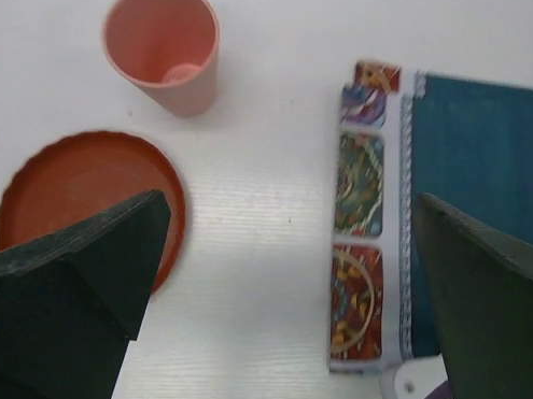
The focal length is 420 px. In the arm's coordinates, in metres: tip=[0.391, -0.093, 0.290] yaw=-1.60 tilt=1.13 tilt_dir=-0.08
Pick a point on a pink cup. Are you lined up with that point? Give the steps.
Pink cup: at (160, 34)
Where the gripper would land if lowered vertically: (269, 233)
Error right in the picture ≈ -0.105 m
Error up in the picture ≈ 0.170 m
Picture right, in the arm's axes = (cos(yaw), sin(yaw)) = (cos(-1.60), sin(-1.60)) = (-0.029, -1.000)
Picture up, in the arm's axes = (-sin(yaw), cos(yaw)) = (1.000, -0.029)
Move = error right × picture right + error up × picture up = -0.105 × (-0.029, -1.000) + 0.170 × (1.000, -0.029) = (0.173, 0.100) m
New position = tip + move = (0.391, -0.093) + (0.173, 0.100) = (0.564, 0.007) m
Length of the move = √(0.173² + 0.100²) = 0.200 m
Lined up (within 0.02 m)? 0.200 ≥ 0.02, so no
